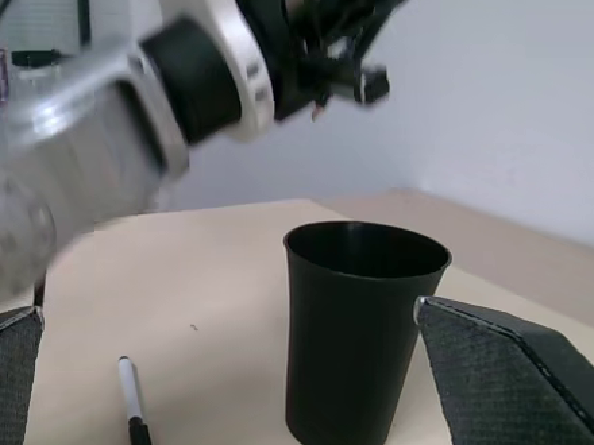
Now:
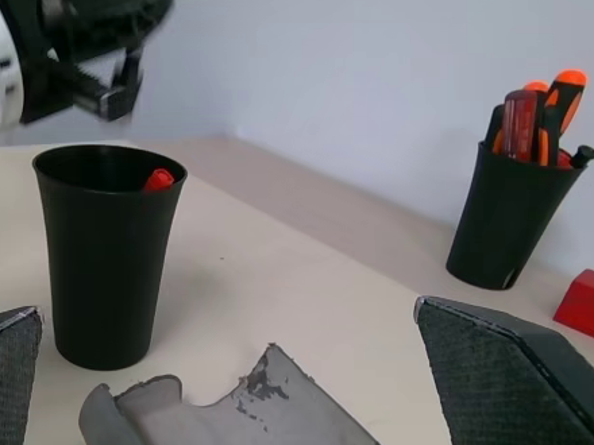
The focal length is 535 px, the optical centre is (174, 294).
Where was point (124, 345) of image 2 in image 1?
[363, 434]
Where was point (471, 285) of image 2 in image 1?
out of view
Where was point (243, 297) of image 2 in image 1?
hidden
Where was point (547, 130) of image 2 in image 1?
out of view
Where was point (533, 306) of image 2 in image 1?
out of view
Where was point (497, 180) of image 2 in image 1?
out of view
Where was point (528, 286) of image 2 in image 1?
out of view
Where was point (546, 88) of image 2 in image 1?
out of view
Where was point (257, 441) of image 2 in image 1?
out of view
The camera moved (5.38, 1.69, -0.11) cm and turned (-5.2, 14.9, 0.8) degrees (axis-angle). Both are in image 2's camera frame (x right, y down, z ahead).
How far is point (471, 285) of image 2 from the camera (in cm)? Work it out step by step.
Match in image 1: out of view, so can't triangulate
Estimated depth: about 48.2 cm
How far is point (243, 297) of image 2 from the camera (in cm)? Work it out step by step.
Match in image 1: hidden, so can't triangulate
Estimated depth: about 40.2 cm
